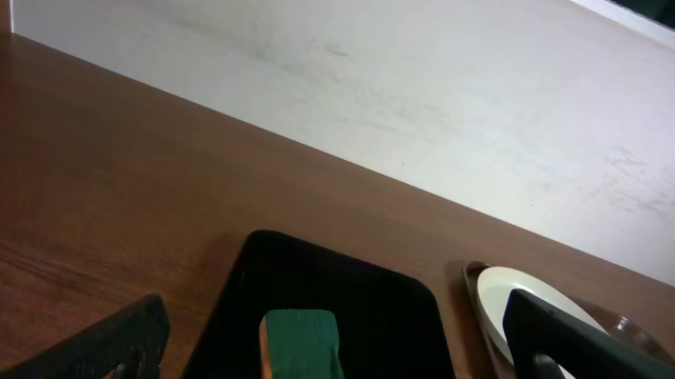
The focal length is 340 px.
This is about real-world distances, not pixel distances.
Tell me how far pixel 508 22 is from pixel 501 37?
2.2 cm

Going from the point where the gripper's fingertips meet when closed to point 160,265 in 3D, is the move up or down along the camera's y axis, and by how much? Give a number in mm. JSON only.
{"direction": "down", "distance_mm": 32}

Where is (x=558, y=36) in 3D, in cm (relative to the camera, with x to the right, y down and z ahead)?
(34.0, -23.9, 52.6)

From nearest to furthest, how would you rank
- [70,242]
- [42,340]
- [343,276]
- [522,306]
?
[522,306] → [42,340] → [70,242] → [343,276]

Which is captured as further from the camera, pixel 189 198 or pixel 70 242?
pixel 189 198

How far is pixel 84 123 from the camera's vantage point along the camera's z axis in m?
0.433

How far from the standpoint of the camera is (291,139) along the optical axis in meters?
0.631

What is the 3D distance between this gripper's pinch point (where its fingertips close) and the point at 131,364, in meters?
0.052

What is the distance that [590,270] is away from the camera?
63.1cm

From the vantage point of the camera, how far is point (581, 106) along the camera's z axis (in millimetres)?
570

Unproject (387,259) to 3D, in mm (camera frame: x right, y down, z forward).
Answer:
(60, 86, 426)

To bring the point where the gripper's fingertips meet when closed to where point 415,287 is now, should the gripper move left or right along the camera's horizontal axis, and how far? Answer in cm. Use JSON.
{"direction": "right", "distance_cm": 8.7}

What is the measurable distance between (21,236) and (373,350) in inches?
11.90

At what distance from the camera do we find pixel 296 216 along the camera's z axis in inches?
17.01

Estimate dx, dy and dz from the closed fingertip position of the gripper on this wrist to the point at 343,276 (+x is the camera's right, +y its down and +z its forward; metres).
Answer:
(0.005, 0.058, 0.269)

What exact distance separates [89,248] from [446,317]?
351 mm

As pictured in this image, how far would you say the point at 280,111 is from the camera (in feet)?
2.002

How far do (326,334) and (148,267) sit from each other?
160mm

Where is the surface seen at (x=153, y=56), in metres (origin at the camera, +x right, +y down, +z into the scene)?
(-0.319, -0.230, 0.582)

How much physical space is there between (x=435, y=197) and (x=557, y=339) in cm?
59.7

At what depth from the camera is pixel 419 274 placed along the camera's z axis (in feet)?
1.393

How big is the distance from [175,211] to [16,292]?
14.3 centimetres

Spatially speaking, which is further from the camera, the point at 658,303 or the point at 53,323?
the point at 658,303

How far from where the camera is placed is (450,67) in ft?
1.824

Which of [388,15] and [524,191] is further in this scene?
[524,191]

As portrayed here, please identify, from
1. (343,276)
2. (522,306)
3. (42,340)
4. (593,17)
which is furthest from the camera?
(593,17)

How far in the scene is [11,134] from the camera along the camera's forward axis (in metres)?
0.365
